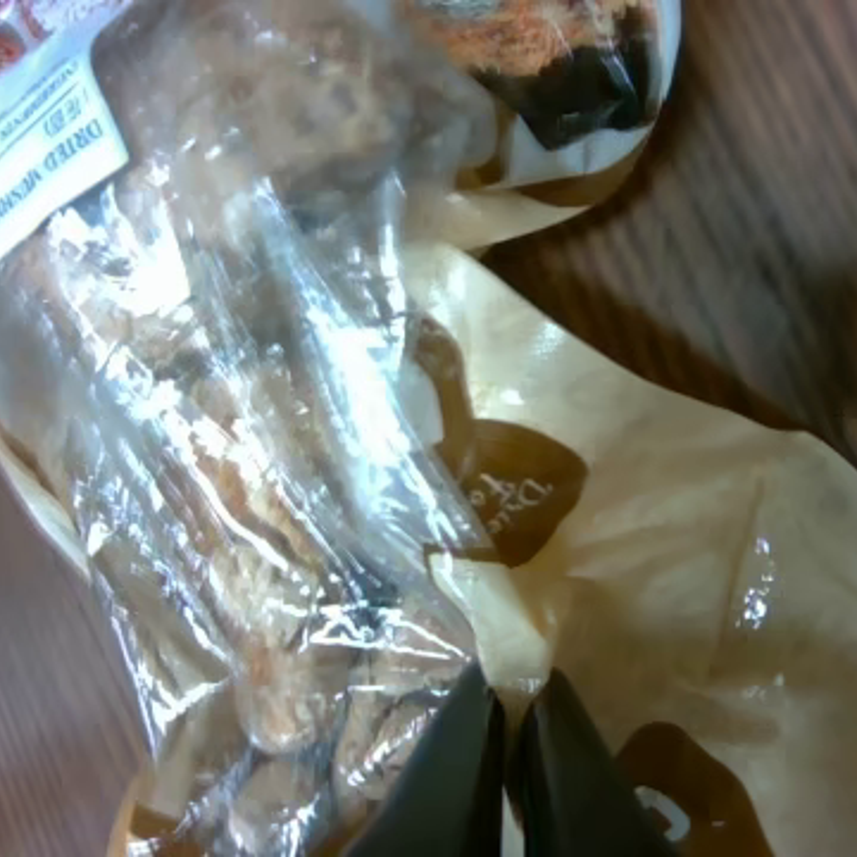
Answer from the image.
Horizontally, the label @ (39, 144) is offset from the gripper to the left.
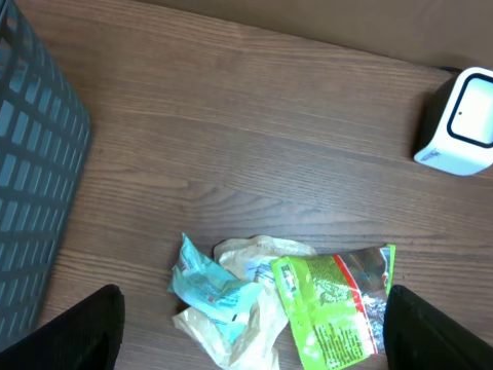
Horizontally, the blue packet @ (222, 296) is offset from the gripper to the left.
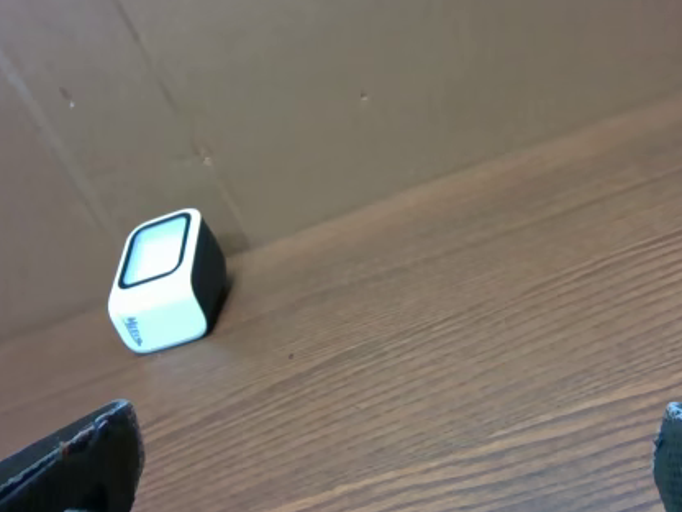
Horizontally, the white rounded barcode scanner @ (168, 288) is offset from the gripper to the left.
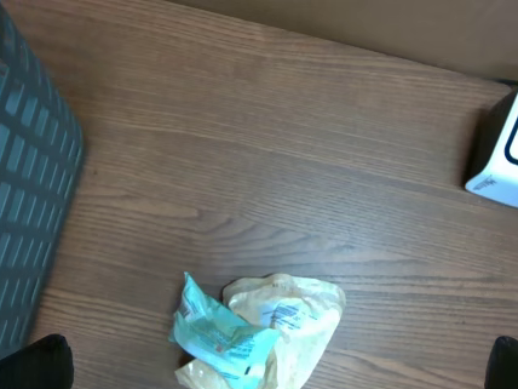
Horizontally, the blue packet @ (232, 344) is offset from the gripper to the left.
